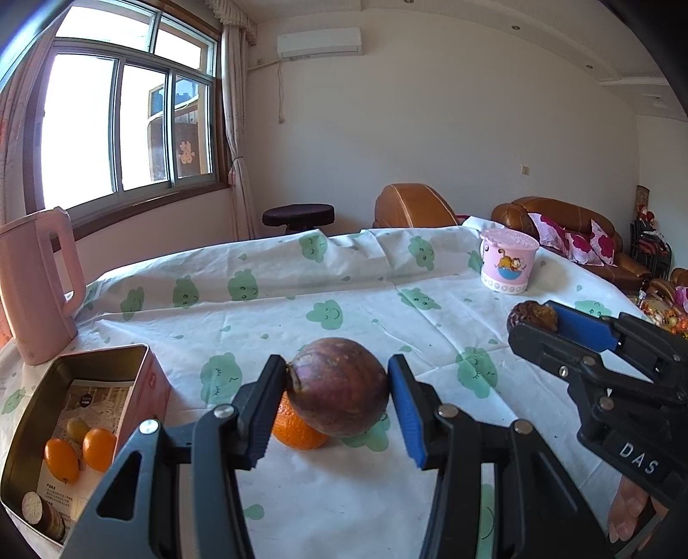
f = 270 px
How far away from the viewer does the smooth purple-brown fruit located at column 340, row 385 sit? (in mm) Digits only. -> 99
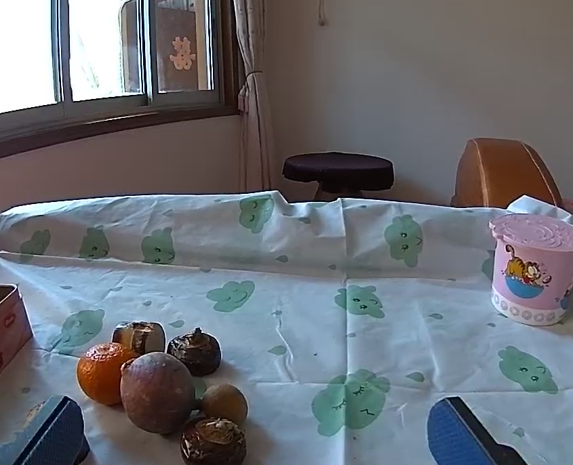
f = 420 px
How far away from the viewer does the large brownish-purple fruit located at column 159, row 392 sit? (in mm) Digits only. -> 208
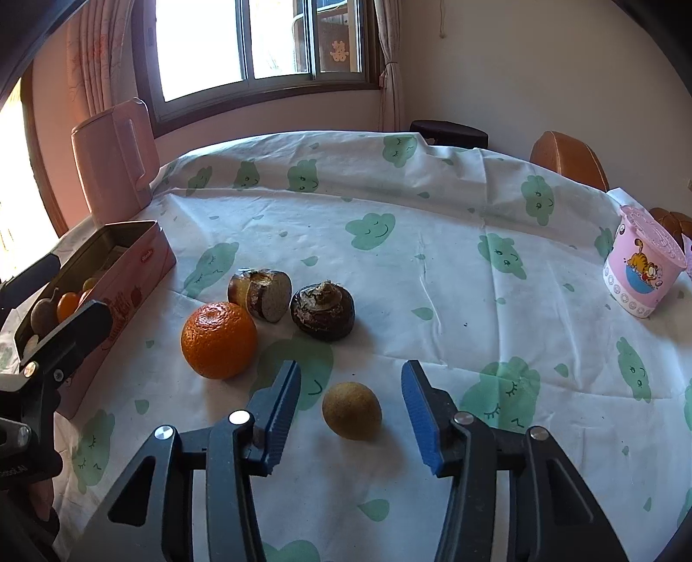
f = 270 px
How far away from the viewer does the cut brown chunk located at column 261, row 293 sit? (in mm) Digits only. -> 151
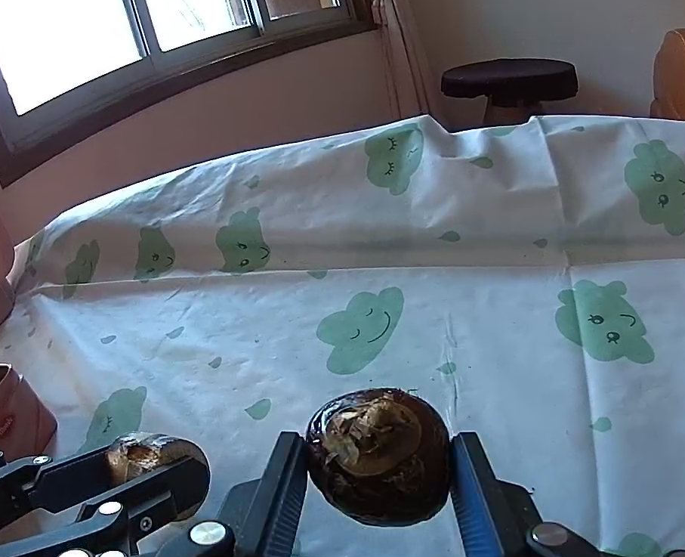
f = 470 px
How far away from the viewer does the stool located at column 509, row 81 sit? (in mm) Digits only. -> 1637
